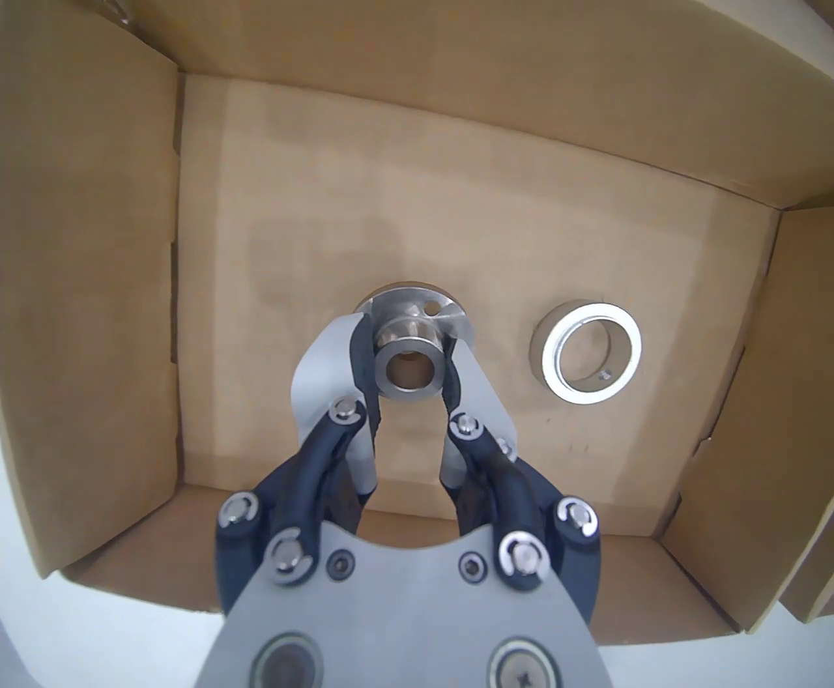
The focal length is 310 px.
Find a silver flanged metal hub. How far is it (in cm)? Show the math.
Position in the image: (415, 318)
Opposite edges: (404, 283), (435, 395)
Size in pixels = √((435 - 404)² + (395 - 283)²) = 116 px
Physical size ≈ 5.0 cm
Distance from the camera = focal length × physical size / size in pixels = 310 × 5.0 / 116 = 13.4 cm
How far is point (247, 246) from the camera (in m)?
0.14
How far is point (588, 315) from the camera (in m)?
0.14
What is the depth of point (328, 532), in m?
0.07
